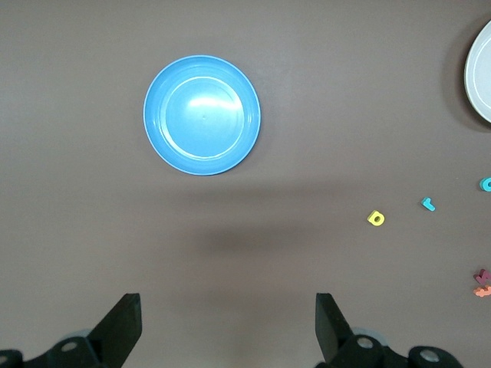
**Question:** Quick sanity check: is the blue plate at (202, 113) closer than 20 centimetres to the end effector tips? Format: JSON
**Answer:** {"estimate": false}

